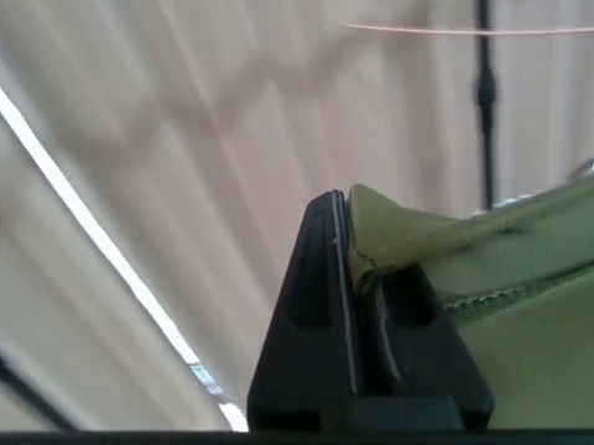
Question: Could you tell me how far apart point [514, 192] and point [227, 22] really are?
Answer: 909 millimeters.

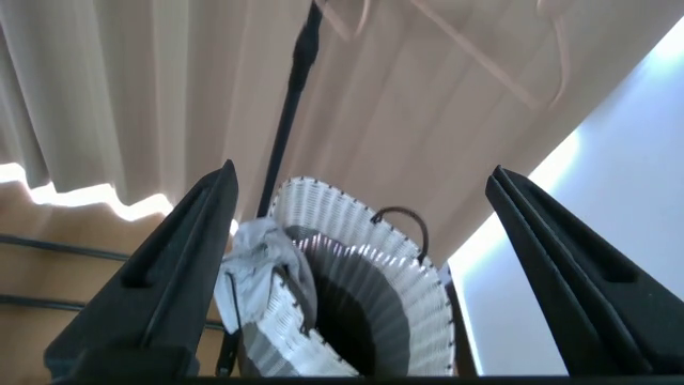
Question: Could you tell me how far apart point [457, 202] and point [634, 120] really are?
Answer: 552 millimeters.

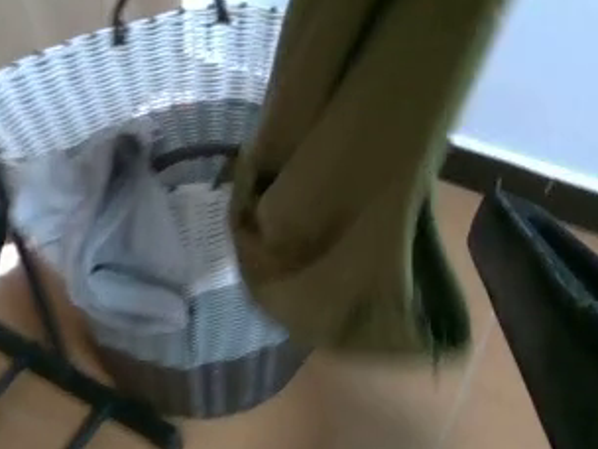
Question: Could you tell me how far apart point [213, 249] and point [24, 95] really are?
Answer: 327 millimeters.

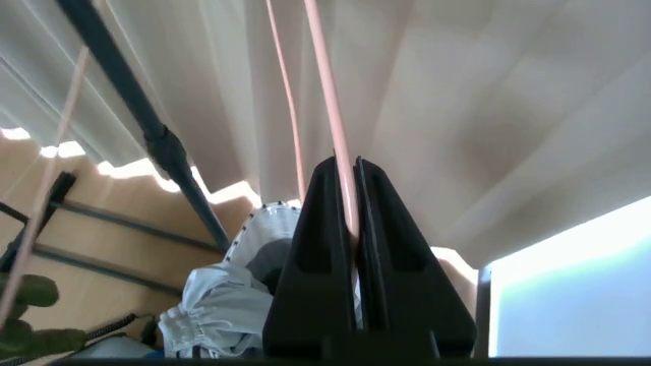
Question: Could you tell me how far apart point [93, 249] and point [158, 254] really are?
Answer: 205 millimeters.

